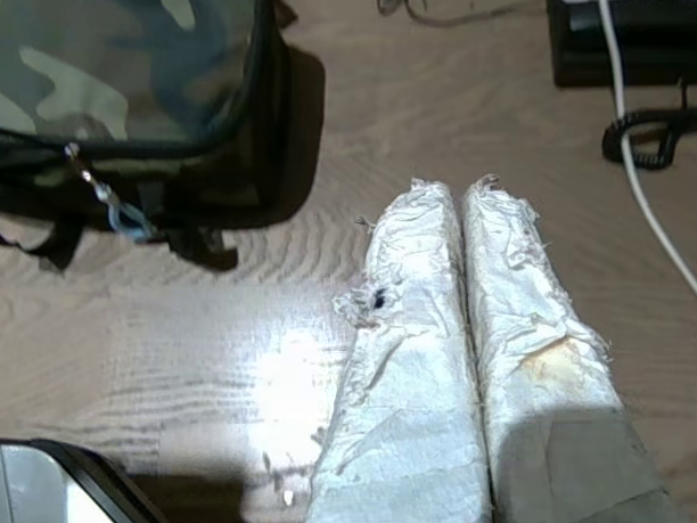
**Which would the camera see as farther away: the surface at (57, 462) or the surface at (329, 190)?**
The surface at (329, 190) sits farther back.

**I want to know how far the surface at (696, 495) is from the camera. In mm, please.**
About 630 millimetres.

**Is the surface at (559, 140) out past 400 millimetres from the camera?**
yes

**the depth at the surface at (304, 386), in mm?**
I'd estimate 687 millimetres.

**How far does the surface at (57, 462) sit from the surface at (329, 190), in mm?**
About 389 millimetres.

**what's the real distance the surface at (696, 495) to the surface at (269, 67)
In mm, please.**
About 531 millimetres.

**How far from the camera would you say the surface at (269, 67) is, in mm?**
Approximately 644 millimetres.

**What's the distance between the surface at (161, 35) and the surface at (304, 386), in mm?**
Somewhere around 330 millimetres.

